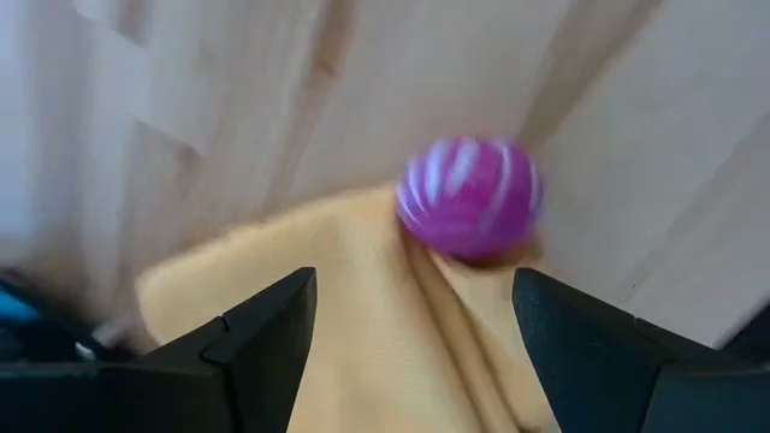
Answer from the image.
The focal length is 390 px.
Operator: Wider than 100 mm? I mean the magenta striped onion.
Robot: nope
Operator: Which of the two, the folded yellow cloth or the magenta striped onion, is further from the camera?
Robot: My answer is the folded yellow cloth.
